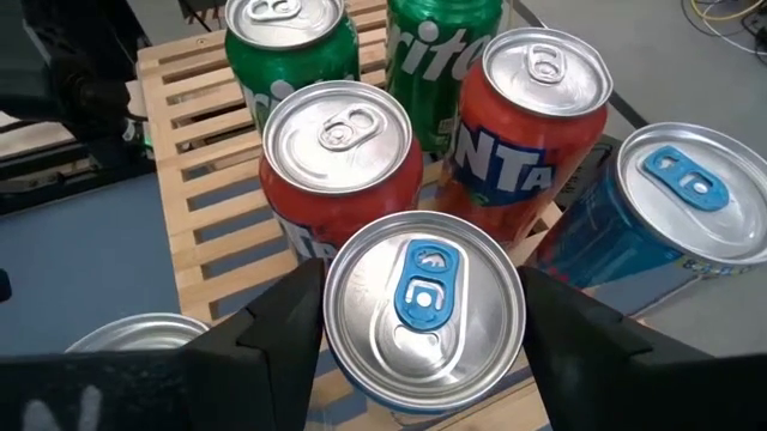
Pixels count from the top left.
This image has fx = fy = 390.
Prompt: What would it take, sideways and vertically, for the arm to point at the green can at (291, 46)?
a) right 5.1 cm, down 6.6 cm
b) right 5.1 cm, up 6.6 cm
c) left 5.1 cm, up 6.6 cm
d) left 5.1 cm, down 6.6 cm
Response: c

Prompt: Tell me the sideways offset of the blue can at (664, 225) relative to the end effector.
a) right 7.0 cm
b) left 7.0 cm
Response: a

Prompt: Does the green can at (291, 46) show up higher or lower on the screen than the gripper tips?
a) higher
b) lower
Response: a

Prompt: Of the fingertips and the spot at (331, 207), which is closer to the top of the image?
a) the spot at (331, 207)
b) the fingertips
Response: a

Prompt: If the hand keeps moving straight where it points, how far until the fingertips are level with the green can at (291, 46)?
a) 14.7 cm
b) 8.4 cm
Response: b

